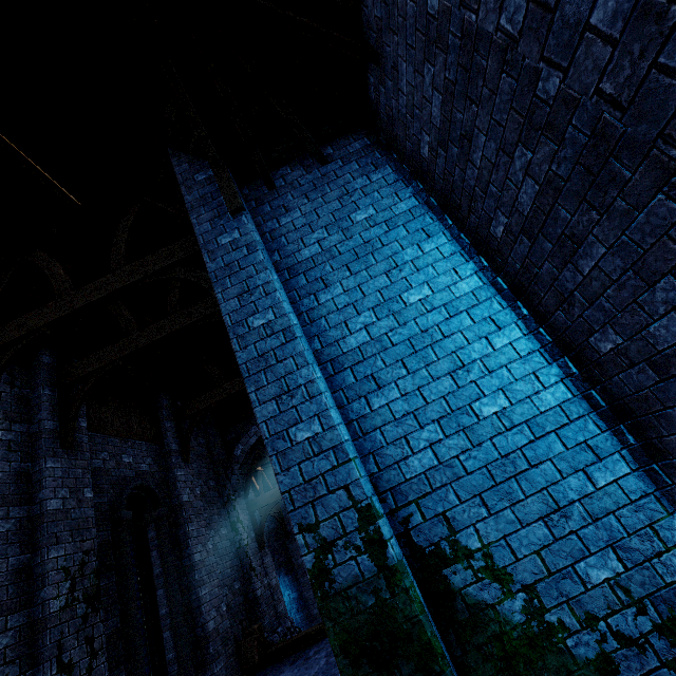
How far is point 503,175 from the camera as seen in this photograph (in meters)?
3.25

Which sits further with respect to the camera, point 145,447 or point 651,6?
point 145,447

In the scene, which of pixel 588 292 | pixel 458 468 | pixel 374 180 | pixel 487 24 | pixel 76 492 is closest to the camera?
pixel 487 24

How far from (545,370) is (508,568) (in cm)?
193

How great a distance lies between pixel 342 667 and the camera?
8.84 ft

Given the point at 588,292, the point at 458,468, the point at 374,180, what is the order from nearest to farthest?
1. the point at 588,292
2. the point at 458,468
3. the point at 374,180

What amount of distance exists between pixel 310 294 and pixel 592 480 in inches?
142

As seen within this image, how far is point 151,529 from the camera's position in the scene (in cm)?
805

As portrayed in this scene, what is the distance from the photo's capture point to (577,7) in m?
1.54

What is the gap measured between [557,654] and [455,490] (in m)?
1.35

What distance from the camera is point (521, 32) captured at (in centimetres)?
185

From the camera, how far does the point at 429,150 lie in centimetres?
430

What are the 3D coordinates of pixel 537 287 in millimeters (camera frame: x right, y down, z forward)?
(2093, -527, 3553)

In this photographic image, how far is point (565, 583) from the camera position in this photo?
2875mm

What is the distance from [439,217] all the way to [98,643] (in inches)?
333

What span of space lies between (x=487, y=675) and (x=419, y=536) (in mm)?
1067

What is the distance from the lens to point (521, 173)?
119 inches

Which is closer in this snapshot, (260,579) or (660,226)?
(660,226)

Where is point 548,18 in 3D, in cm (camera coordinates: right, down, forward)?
(105, -159, 168)

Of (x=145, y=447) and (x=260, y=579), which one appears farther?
(x=260, y=579)

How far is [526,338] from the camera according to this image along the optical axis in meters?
3.77

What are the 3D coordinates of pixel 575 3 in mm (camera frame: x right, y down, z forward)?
(1084, -1528, 1545)

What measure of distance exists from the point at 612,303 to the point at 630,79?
180 cm
